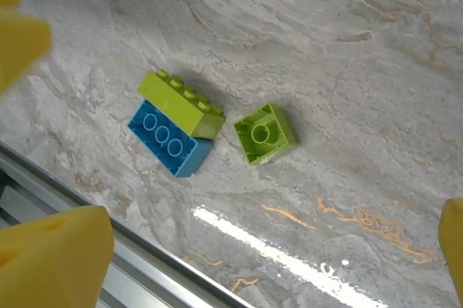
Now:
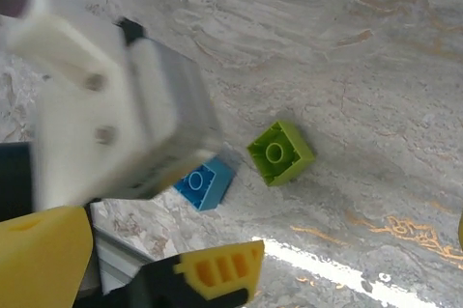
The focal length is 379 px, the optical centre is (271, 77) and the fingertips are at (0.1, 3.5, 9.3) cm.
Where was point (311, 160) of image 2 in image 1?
[294, 146]
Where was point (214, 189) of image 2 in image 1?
[192, 158]
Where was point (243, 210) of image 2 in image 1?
[216, 182]
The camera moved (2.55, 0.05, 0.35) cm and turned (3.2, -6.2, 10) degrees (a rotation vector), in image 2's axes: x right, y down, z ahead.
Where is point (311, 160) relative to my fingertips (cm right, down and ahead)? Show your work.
In image 1: (294, 146)
Lens distortion: small
Corrected for the turn = (294, 146) rotated by (-3.2, 6.2, -10) degrees = (350, 160)
Shift in x = 350 - 311 = 39 px
Pixels from centre = 350 - 271 = 79 px
Depth = (focal length · move right - pixels from centre · move ahead) / shift = (379 · 2.55 - 79 · 0.35) / 39 = (966.45 - 27.65) / 39 = 938.8 / 39 = 24.1 cm
Right of the camera = (x - centre x) · depth / focal length = (311 - 271) · 24.1 / 379 = 2.5 cm
Down from the camera = (y - centre y) · depth / focal length = (160 - 77) · 24.1 / 379 = 5.3 cm
Offset = (right, down, depth) - fingertips = (2.5, 5.3, 24.1) - (0.1, 3.5, 9.3) = (2.4, 1.8, 14.8) cm
Between the fingers? no
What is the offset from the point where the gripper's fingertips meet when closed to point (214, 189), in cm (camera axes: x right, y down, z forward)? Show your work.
In image 1: (192, 158)
Lens distortion: small
Corrected for the turn = (192, 158) rotated by (-3.2, 6.2, -10) degrees = (250, 188)
Shift in x = 250 - 214 = 36 px
Pixels from centre = 250 - 271 = -21 px
Depth = (focal length · move right - pixels from centre · move ahead) / shift = (379 · 2.55 - (-21) · 0.35) / 36 = (966.45 - (-7.35)) / 36 = 973.8 / 36 = 27.0 cm
Right of the camera = (x - centre x) · depth / focal length = (214 - 271) · 27.0 / 379 = -4.1 cm
Down from the camera = (y - centre y) · depth / focal length = (189 - 77) · 27.0 / 379 = 8.0 cm
Offset = (right, down, depth) - fingertips = (-4.1, 8.0, 27.0) - (0.1, 3.5, 9.3) = (-4.2, 4.5, 17.7) cm
Between the fingers? no
